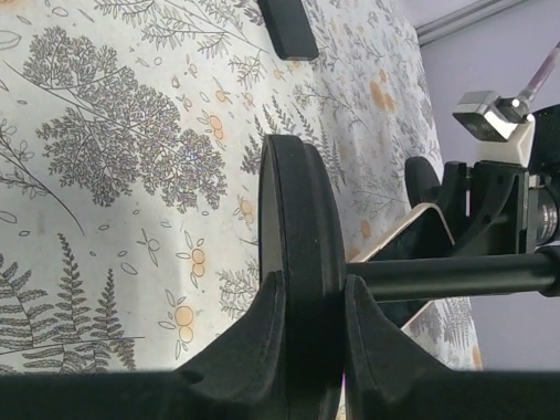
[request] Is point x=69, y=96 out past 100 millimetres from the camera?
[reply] yep
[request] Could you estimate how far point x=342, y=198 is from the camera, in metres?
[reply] Close to 0.450 metres.
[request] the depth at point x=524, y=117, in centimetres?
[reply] Around 36.1 centimetres.
